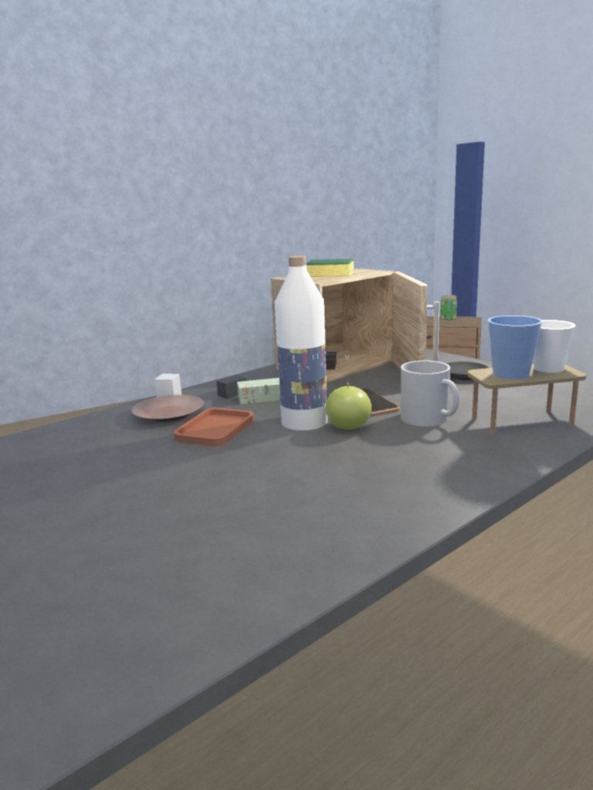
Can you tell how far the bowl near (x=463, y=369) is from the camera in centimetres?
141 cm.
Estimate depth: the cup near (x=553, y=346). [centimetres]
About 104 cm.
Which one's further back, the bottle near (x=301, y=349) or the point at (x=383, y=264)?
That's the point at (x=383, y=264).
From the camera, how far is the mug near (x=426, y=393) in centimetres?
Somewhere near 108 cm.
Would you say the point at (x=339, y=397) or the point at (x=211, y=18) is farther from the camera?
The point at (x=211, y=18) is more distant.
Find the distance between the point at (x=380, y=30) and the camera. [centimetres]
Looks like 403 cm.
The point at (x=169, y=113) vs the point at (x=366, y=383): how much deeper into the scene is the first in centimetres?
About 220 cm further away.
